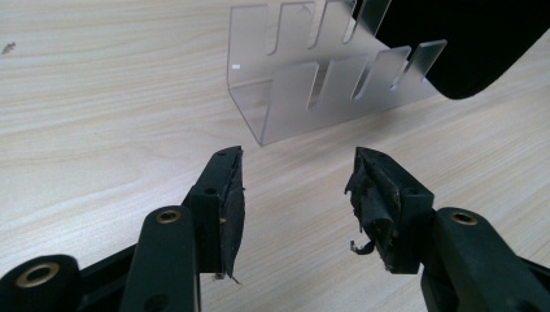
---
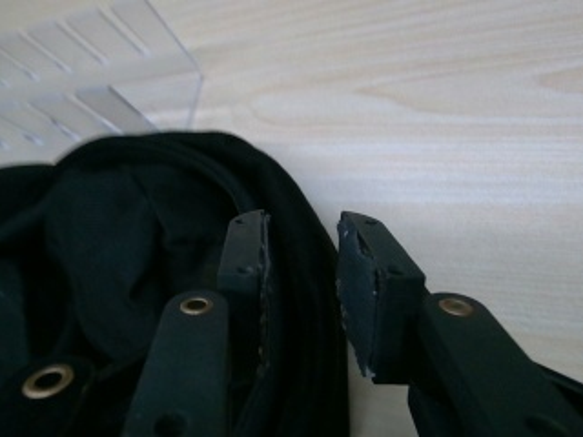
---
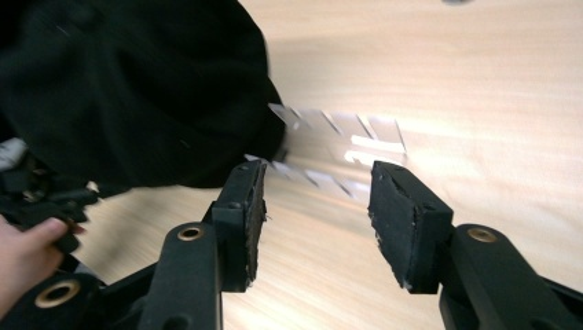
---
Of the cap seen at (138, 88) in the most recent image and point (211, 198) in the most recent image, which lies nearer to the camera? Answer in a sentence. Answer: Looking at the cap seen at (138, 88) in the most recent image and point (211, 198) in the most recent image, what sits nearer the lens is the cap seen at (138, 88) in the most recent image.
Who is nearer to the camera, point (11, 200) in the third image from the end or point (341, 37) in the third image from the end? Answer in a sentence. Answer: When point (11, 200) in the third image from the end and point (341, 37) in the third image from the end are compared by distance to the camera, the closer is point (11, 200) in the third image from the end.
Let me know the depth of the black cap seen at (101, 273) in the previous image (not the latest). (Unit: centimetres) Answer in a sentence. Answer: The estimated depth of the black cap seen at (101, 273) in the previous image (not the latest) from the camera is 16.4 cm.
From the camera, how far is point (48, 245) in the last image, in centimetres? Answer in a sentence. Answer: Point (48, 245) in the last image has a depth from the camera of 34.2 cm.
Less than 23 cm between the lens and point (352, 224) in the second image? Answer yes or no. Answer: yes
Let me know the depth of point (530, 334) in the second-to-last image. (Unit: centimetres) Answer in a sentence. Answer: From where the picture was taken, point (530, 334) in the second-to-last image is about 16.3 cm away.
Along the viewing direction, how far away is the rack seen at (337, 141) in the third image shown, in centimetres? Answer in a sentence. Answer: The rack seen at (337, 141) in the third image shown is at a depth of 36.2 cm.
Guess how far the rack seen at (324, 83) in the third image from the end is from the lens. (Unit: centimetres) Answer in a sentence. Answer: The range from the camera to the rack seen at (324, 83) in the third image from the end is 17.9 cm.
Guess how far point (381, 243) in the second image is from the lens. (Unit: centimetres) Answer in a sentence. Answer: Point (381, 243) in the second image has a depth from the camera of 8.7 cm.
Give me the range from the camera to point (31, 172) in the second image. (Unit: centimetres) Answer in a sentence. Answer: From the lens, point (31, 172) in the second image is about 22.4 cm away.
